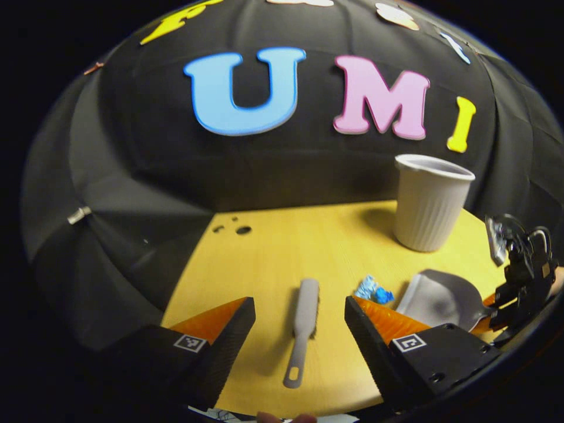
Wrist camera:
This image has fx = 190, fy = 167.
- What depth does the camera see the spot at (412, 110) at?
- That's 397 mm.
- What depth does the camera see the desktop at (300, 247) at?
- That's 495 mm.
- What depth does the camera see the thin broom at (302, 329) at?
- That's 230 mm.
- What depth does the camera see the spot at (294, 183) at?
- That's 582 mm.
- What depth does the camera see the spot at (333, 351) at?
- That's 218 mm.
- What depth does the camera see the spot at (198, 312) at?
- That's 307 mm.
- The spot at (201, 86) closer than 550 mm to the lens? Return a boolean.
- True
- which is nearer, the spot at (330, 304) or the spot at (224, 242)
- Looks like the spot at (330, 304).
